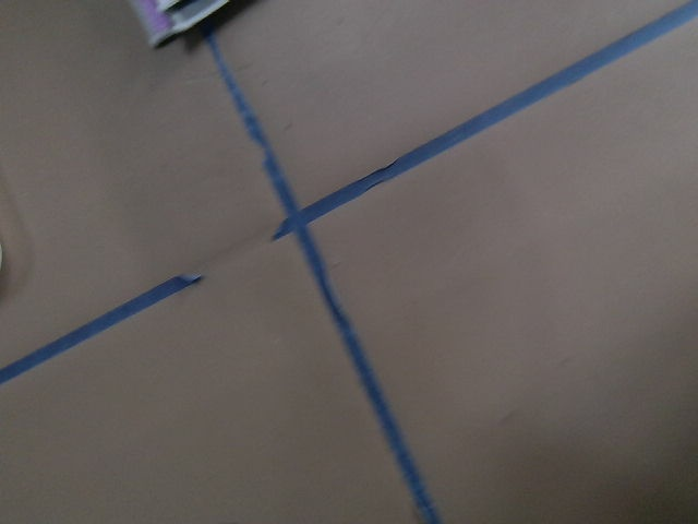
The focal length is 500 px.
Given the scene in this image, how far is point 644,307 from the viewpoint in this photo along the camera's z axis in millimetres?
302

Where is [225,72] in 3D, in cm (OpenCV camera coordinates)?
(-8.4, -12.6, 33.8)

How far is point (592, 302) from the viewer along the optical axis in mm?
306

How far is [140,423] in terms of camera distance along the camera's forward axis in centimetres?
34.6

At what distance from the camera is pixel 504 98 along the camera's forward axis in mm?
313

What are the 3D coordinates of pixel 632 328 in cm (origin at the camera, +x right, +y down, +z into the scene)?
(17.0, 4.1, 30.3)

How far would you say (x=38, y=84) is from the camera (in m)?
0.36

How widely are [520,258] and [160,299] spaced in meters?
0.24

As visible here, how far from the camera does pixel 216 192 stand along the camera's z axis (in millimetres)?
339

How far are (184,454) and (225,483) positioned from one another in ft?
0.11

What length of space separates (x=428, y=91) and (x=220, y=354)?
21.9 cm

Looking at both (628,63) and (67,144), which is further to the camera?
(67,144)

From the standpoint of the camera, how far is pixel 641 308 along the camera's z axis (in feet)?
0.99

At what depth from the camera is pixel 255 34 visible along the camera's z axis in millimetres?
335

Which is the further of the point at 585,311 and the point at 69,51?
the point at 69,51

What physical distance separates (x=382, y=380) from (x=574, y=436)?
121mm

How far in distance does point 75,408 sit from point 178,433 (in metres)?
0.08

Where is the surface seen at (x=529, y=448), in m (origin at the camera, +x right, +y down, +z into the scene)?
(0.110, 0.116, 0.311)

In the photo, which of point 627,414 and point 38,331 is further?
point 38,331

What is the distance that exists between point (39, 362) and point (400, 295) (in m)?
0.26

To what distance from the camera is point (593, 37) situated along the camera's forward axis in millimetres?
306
